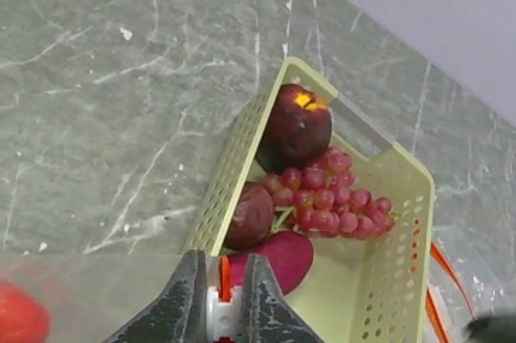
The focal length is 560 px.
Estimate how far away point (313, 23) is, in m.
0.700
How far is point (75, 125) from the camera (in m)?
0.440
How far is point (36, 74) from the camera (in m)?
0.436
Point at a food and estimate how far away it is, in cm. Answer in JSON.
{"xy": [254, 211], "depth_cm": 44.7}
